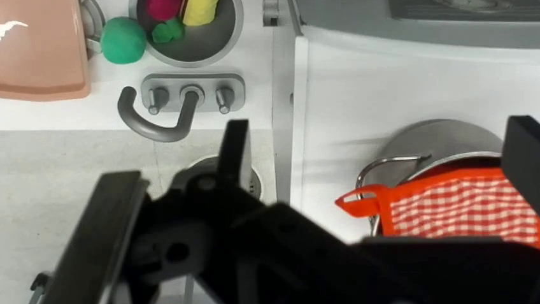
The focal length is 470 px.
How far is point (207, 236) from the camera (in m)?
0.103
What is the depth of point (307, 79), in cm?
31.3
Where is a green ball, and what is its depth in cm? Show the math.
Location: (124, 36)
Endpoints: (123, 17), (123, 64)
Size in pixels = 64 - 17 = 47 px
Actual size ≈ 6.5 cm
Distance from the camera = focal length × actual size / size in pixels = 470 × 6.5 / 47 = 65.0 cm
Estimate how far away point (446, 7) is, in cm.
32.7
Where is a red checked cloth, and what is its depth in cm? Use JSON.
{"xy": [461, 202], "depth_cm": 29.0}
